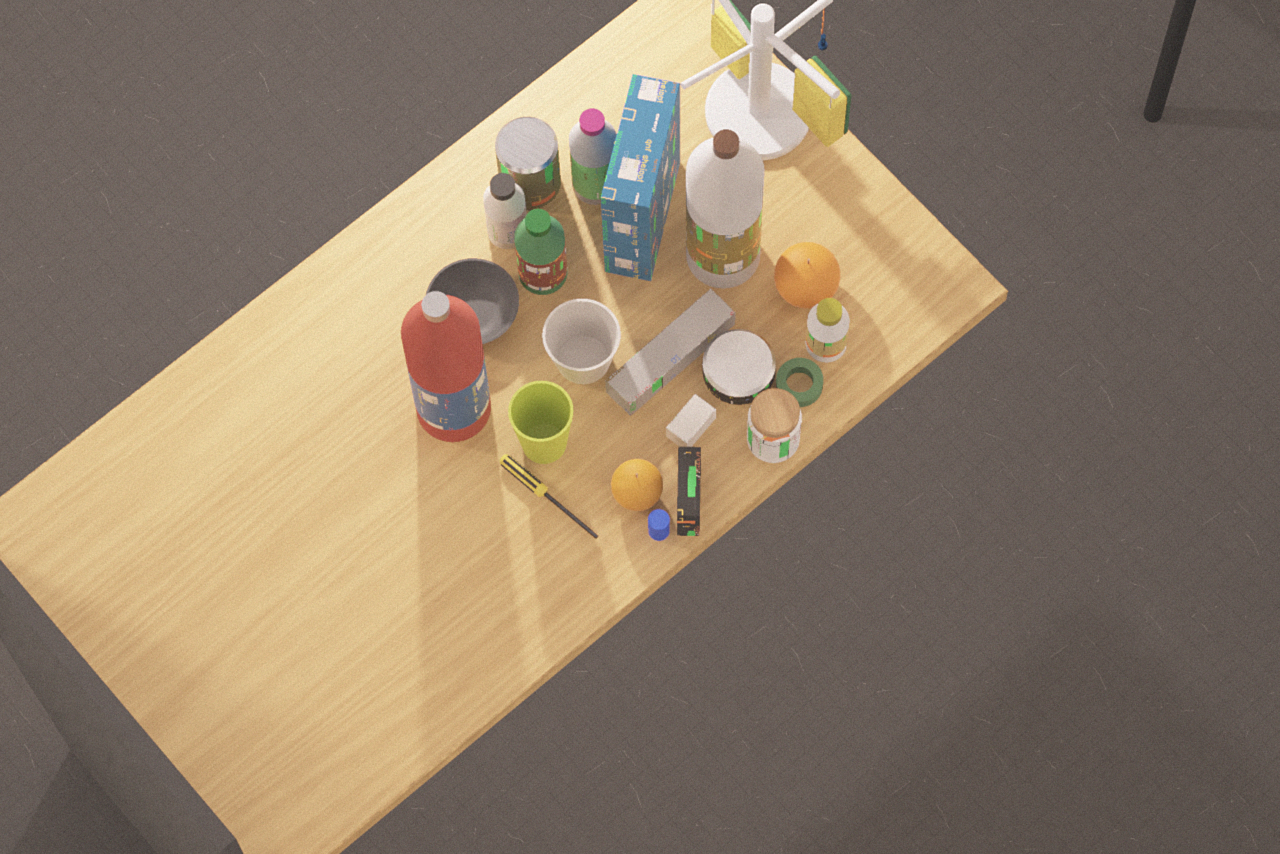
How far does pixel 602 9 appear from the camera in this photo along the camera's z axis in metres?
5.205

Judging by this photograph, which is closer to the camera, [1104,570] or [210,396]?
[210,396]

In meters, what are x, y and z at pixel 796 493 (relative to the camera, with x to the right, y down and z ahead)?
(0.226, 0.096, 4.924)

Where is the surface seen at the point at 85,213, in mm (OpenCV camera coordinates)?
(-829, -319, 5095)

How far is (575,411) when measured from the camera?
3981 millimetres

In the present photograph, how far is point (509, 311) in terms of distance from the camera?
401.0 centimetres

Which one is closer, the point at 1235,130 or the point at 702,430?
the point at 702,430

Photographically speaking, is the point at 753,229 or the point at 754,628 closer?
the point at 753,229

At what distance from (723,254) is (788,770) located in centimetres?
108.6

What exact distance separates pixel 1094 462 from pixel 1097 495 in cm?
5.1

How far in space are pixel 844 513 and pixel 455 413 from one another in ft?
3.788

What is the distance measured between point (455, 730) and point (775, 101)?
862 millimetres

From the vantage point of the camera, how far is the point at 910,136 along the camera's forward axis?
16.808 ft

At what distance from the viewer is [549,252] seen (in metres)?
3.932

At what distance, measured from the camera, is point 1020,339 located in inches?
197.04

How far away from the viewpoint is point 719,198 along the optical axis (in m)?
3.809

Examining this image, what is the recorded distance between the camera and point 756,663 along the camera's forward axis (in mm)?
4835
